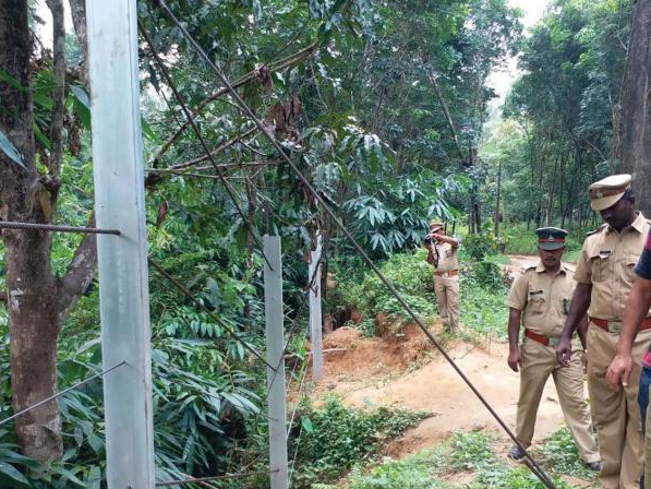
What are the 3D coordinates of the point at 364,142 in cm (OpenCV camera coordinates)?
(18, -46, 250)

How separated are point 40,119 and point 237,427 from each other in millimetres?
2940

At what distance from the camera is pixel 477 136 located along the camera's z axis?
1335 centimetres

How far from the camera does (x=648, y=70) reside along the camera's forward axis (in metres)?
4.67

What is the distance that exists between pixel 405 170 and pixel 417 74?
1942mm

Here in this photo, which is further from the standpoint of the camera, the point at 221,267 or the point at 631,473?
the point at 221,267

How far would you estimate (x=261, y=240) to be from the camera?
8.70 ft

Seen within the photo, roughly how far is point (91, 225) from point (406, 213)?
7547mm

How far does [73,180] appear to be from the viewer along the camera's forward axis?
476cm

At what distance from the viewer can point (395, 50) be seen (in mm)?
9684

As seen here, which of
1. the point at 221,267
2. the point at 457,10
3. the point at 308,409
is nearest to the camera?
the point at 308,409

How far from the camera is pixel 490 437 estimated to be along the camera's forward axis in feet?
13.8

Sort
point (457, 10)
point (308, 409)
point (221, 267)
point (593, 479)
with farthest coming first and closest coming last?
point (457, 10), point (221, 267), point (308, 409), point (593, 479)

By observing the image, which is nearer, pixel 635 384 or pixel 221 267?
pixel 635 384

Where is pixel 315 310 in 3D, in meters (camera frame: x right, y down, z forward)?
(-0.10, 0.69, 5.79)

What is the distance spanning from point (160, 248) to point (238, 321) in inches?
45.5

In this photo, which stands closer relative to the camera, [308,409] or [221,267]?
[308,409]

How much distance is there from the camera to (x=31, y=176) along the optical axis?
1798 millimetres

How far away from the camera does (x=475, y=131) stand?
43.6 feet

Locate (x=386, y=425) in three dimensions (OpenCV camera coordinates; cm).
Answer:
(54, 159, 488)

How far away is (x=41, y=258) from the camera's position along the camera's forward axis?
1.86 m

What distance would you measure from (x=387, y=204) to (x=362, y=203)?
3.29 ft

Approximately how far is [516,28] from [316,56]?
13.5 metres
